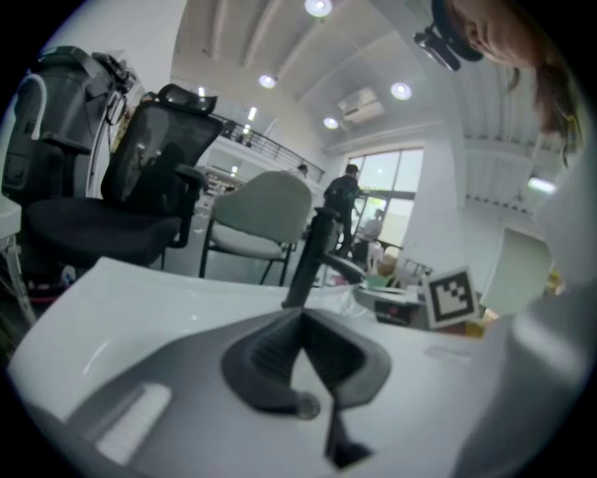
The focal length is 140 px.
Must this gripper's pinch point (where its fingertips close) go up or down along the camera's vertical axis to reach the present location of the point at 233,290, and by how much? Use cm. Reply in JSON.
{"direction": "down", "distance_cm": 3.9}

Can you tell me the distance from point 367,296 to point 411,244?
12.919 feet

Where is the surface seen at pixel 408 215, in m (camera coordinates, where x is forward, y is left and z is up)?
(3.461, -3.146, 0.676)

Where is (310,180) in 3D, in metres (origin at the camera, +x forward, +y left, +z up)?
(6.175, -0.494, 2.659)

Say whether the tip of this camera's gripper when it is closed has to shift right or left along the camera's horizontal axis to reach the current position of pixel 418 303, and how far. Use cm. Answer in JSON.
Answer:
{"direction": "right", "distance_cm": 15.6}

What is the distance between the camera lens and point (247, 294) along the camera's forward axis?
0.769ft

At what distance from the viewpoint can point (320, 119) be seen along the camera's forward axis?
16.289 ft

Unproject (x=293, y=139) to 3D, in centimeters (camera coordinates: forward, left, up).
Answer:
(517.5, 25.1, 414.0)

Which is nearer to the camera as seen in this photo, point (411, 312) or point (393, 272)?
point (411, 312)

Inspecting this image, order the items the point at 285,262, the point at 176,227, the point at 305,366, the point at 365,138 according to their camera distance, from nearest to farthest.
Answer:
the point at 305,366
the point at 176,227
the point at 285,262
the point at 365,138

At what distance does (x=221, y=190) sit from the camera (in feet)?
14.805

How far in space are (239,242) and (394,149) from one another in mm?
5906

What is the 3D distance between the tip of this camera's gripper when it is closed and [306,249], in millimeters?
129

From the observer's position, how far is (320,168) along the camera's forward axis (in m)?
6.170

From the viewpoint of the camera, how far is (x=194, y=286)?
19.0cm

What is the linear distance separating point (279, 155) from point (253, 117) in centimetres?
185.1

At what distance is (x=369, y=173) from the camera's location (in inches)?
185.54

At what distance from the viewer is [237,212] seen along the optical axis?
0.518m

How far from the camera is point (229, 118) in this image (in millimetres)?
3990

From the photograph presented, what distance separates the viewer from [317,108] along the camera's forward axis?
14.855ft

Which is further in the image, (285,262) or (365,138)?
(365,138)

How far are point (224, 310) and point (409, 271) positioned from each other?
362.9 centimetres

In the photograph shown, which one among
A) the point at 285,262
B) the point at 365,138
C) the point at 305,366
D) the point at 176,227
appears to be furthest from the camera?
the point at 365,138

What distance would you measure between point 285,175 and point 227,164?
5.344 m

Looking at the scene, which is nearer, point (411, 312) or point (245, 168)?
point (411, 312)

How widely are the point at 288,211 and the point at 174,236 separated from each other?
459mm

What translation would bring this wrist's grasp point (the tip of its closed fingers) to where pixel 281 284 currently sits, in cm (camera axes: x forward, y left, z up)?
(72.6, 11.9, -22.8)
